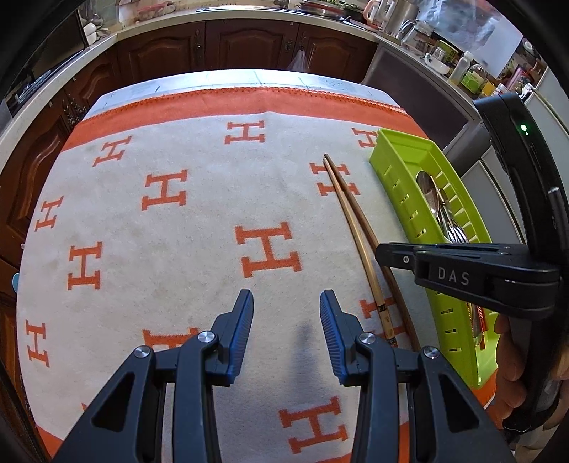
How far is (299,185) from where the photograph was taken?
0.21 metres

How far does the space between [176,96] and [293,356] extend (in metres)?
0.37

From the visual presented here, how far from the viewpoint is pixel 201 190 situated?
0.19 m

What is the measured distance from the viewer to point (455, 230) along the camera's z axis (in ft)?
0.68

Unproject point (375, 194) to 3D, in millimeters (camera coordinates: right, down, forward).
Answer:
(102, -53, 226)

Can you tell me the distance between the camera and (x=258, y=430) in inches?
4.46

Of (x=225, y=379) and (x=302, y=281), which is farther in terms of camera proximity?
(x=302, y=281)

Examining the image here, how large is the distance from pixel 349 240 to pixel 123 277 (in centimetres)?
19.9

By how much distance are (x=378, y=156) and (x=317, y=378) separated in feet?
0.78

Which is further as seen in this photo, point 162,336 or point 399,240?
point 399,240

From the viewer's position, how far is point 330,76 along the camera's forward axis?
0.80 m

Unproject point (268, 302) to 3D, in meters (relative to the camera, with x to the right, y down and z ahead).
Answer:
(-0.011, 0.045, 0.157)

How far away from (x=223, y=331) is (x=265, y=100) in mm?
304

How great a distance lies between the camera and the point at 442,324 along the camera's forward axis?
6.36 inches

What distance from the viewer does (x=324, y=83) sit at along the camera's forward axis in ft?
1.15

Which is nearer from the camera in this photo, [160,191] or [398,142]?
[160,191]

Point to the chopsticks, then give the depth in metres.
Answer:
(359, 235), 0.192 metres

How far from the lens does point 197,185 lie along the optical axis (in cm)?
19.0
